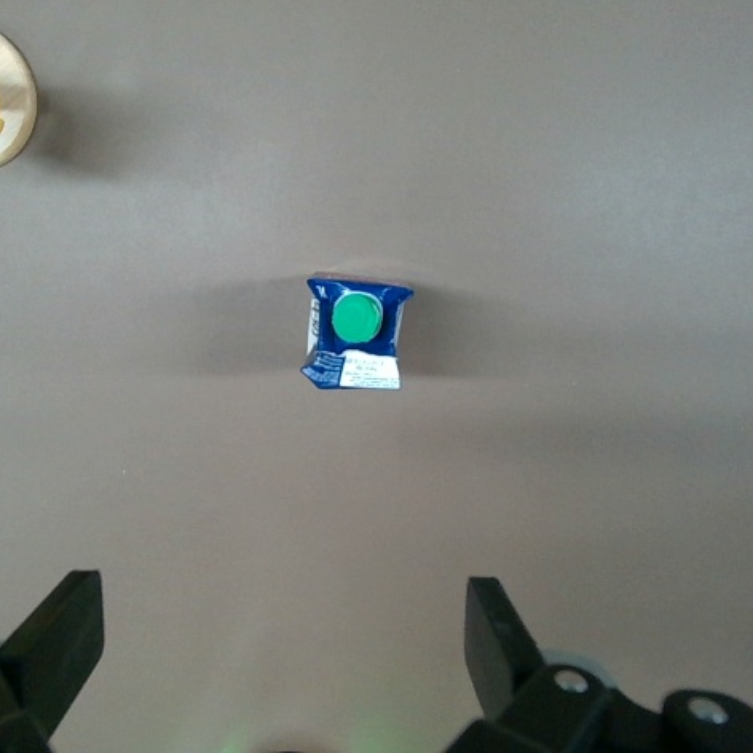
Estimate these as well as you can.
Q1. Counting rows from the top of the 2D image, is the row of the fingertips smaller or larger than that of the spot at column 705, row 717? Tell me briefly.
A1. The row number is smaller for the fingertips.

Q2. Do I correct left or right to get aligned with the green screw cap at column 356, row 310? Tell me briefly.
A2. My answer: right.

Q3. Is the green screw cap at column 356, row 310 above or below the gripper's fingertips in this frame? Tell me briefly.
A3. In the frame, the green screw cap at column 356, row 310 is above the gripper's fingertips.

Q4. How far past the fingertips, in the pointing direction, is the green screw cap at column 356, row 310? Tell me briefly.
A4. 23.4 centimetres.

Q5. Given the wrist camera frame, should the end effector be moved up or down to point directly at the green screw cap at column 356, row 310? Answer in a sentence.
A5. I'd say up.

